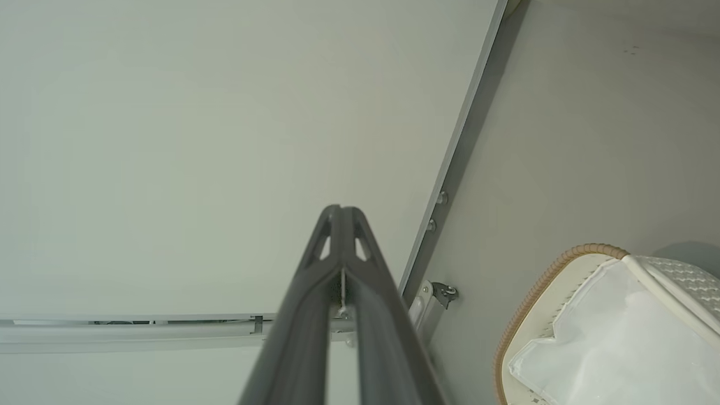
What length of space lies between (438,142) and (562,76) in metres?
0.264

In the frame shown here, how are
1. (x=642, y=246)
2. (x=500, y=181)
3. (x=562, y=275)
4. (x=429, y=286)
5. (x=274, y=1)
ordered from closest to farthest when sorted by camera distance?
(x=562, y=275) < (x=642, y=246) < (x=274, y=1) < (x=500, y=181) < (x=429, y=286)

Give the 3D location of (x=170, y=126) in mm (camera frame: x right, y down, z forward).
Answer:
(-373, -149, 638)

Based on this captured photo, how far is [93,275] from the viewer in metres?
0.782

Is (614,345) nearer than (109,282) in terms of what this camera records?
Yes

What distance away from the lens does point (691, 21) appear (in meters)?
0.253

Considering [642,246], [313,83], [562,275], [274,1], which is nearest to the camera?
[562,275]

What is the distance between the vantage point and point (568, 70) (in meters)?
0.588

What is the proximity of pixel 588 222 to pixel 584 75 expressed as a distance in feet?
0.760

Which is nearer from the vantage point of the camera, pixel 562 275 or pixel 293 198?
pixel 562 275

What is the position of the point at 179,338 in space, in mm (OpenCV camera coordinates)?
(-461, 348, 846)

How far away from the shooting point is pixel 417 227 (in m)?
0.916

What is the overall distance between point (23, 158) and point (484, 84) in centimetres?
98.1

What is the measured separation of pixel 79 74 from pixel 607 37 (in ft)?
2.848

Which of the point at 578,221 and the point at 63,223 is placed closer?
the point at 578,221

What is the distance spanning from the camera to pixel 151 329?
33.81 inches

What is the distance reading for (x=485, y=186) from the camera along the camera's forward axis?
786 millimetres

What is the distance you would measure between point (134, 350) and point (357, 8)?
2.877ft

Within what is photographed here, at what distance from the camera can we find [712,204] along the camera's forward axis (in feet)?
1.312

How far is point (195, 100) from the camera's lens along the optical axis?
62.3 cm

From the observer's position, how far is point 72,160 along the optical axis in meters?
0.623

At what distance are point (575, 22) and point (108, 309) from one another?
1.204m

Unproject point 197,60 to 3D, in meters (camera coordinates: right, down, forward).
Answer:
(-0.294, -0.258, 0.587)
